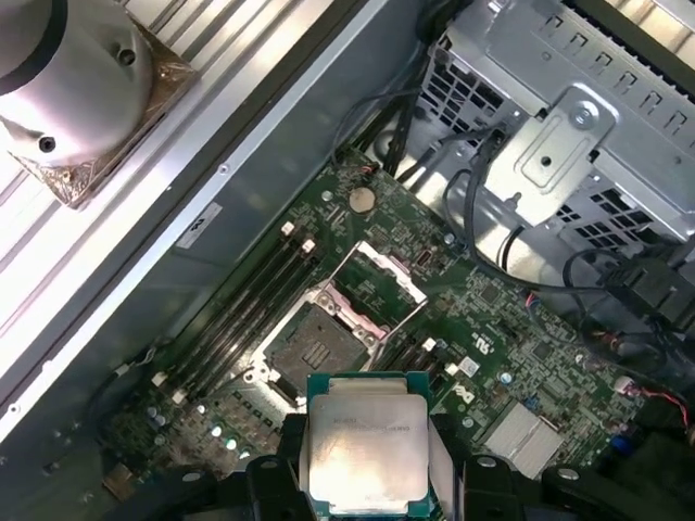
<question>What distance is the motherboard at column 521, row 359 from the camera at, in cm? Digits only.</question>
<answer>32.8</answer>
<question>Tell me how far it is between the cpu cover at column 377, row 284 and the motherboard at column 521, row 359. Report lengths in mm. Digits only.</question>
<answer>124</answer>
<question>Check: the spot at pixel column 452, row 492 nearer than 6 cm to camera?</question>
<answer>No.</answer>
